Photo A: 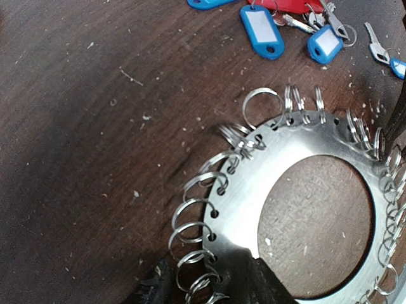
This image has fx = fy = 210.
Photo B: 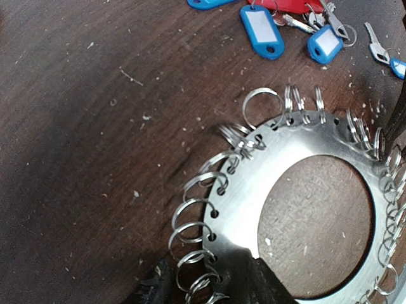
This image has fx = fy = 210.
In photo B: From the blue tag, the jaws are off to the left as seen in the photo.
